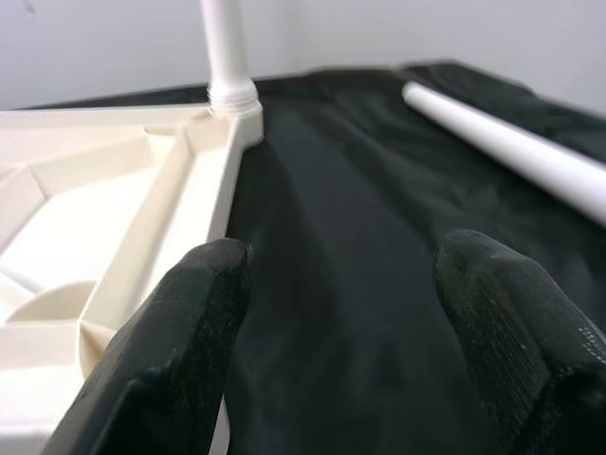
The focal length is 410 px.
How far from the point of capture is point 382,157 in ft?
1.264

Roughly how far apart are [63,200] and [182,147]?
0.355 feet

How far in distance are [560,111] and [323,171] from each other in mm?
297

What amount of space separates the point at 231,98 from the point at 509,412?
38.1 centimetres

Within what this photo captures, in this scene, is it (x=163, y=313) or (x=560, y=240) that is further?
(x=560, y=240)

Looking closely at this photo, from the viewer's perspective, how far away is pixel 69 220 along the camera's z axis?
31.6 cm

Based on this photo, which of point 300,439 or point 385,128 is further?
point 385,128

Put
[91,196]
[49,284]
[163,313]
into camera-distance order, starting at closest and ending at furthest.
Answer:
1. [163,313]
2. [49,284]
3. [91,196]

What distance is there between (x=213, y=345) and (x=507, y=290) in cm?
5.1

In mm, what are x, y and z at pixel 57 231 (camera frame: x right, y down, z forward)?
(-182, 3, 304)

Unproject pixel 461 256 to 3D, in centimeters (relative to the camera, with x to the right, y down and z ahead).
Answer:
(3.3, 0.6, 8.3)

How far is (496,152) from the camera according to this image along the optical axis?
1.195 feet

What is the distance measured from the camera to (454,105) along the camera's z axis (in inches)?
16.80

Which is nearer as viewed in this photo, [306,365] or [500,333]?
[500,333]

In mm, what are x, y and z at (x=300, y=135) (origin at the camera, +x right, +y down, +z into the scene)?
(-2, -99, 436)

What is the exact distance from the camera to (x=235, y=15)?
0.367m

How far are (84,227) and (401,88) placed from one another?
42.0 centimetres

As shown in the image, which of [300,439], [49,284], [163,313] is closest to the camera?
[163,313]

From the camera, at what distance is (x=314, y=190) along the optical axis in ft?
1.121

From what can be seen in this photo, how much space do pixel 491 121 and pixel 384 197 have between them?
0.148 metres

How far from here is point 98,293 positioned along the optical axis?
0.207 metres

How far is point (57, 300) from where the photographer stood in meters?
0.217

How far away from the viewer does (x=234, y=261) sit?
0.279 feet
